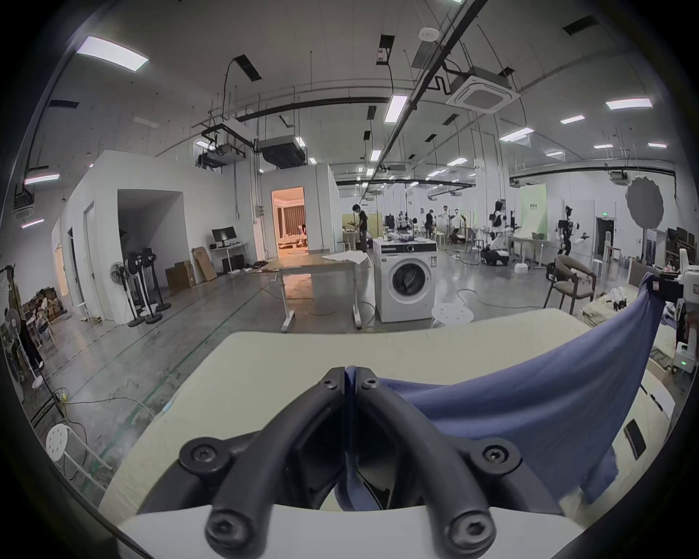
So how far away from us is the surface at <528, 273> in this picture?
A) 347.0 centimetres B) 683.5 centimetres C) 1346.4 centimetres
A)
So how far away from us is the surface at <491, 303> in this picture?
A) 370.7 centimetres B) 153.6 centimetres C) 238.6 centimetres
C)
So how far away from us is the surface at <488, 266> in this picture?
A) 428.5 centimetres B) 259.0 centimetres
A)
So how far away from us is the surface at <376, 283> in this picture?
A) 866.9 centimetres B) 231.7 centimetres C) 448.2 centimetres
B)
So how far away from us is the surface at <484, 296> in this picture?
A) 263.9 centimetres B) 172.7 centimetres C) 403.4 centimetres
A)
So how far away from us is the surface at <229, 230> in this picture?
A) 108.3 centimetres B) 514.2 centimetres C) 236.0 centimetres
B)
